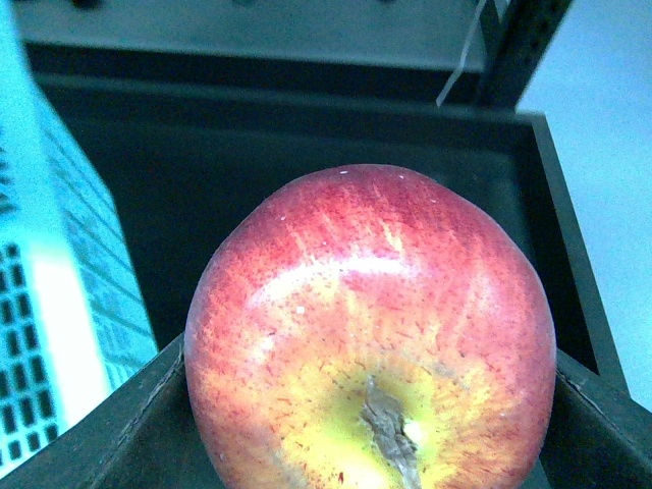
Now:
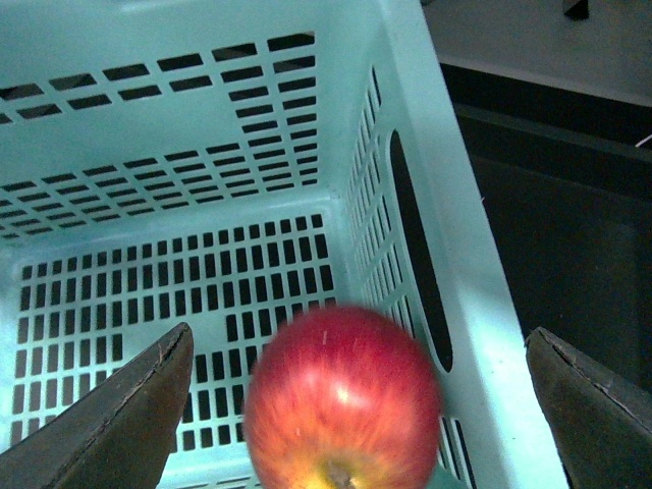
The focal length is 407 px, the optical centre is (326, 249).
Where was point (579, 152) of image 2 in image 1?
[385, 118]
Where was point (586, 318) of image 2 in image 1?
hidden
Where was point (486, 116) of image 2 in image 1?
[299, 99]
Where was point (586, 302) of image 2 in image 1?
hidden
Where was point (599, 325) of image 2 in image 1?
hidden
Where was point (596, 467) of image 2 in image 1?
on the gripper
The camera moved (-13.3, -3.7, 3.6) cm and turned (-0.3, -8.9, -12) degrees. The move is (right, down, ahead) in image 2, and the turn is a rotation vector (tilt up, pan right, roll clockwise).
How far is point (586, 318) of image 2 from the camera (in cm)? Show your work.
Match in image 1: hidden, so can't triangulate
Depth by eye ~ 50.5 cm
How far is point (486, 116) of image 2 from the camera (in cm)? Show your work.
Match in image 1: (299, 99)
Lens distortion: small
Corrected for the turn = (299, 99) rotated by (0.3, 8.9, 12) degrees = (394, 100)
Disparity in x = 394 - 486 = -92 px
Pixels from centre = 394 - 326 = 68 px
Depth = (focal length * move right - pixels from centre * move ahead) / disparity = (407 * (-13.3) - 68 * 3.6) / (-92) = (-5413.1 - 244.8) / (-92) = -5657.9 / (-92) = 61.5 cm
